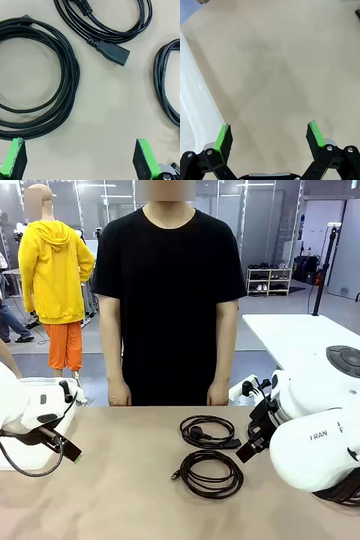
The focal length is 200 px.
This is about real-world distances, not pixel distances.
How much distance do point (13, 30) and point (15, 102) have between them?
0.094 metres

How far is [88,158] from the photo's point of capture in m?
0.251

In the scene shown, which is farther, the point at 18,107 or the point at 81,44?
the point at 81,44

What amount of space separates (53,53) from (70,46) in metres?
0.026

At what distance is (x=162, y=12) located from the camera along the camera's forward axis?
1.020ft

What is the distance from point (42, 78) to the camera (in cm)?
24.8

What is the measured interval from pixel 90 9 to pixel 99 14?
29 mm

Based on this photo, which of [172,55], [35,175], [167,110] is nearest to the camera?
[35,175]

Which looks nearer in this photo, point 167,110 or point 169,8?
point 167,110

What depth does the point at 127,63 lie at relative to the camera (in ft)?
0.921

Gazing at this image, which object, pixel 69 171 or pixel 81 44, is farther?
pixel 81 44

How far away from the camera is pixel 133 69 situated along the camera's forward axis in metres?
0.282

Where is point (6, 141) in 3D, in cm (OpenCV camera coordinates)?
(-10.6, 6.6, 22.7)

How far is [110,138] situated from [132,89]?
0.251 feet

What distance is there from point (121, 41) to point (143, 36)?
43mm

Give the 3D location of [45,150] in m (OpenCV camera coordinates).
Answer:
(-0.057, 0.077, 0.238)

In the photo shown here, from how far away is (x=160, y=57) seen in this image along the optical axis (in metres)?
0.284

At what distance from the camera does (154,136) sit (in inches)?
10.96

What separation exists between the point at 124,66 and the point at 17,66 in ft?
0.485

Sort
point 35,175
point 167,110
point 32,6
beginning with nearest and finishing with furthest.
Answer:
point 35,175 → point 32,6 → point 167,110

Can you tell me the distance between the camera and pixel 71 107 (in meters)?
0.248

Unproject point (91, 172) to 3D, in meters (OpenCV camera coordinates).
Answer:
(0.003, 0.111, 0.249)

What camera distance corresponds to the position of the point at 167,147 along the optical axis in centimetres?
28.2
